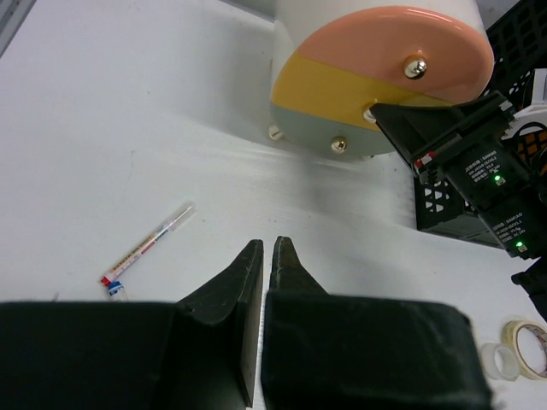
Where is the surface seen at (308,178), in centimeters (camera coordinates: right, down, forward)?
(4.8, -4.6, 48.6)

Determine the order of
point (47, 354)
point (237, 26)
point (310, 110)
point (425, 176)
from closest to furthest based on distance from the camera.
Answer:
point (47, 354) → point (425, 176) → point (310, 110) → point (237, 26)

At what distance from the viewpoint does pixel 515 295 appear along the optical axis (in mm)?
541

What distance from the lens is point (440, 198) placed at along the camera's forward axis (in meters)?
0.492

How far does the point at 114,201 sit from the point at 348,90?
0.295 metres

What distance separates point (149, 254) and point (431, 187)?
0.416 m

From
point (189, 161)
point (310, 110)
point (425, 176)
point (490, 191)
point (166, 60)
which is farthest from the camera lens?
point (166, 60)

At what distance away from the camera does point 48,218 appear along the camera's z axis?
0.362m

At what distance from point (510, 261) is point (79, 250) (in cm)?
64.7

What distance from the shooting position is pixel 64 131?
397 mm

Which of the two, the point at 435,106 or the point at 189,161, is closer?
the point at 435,106

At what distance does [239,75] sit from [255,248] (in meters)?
0.436

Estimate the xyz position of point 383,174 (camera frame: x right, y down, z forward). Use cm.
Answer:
(17.2, -5.6, 53.4)

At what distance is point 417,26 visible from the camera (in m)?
0.285

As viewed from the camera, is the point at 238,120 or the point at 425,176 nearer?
the point at 425,176

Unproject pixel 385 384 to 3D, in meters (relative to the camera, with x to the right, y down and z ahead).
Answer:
(0.012, 0.019, 0.036)

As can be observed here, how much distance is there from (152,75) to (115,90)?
0.055m

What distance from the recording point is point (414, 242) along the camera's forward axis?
510 millimetres

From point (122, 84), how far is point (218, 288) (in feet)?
1.433

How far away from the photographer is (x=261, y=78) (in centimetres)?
51.9

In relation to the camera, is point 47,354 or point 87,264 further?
point 87,264

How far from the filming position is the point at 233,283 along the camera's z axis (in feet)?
0.339

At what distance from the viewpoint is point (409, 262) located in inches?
19.48
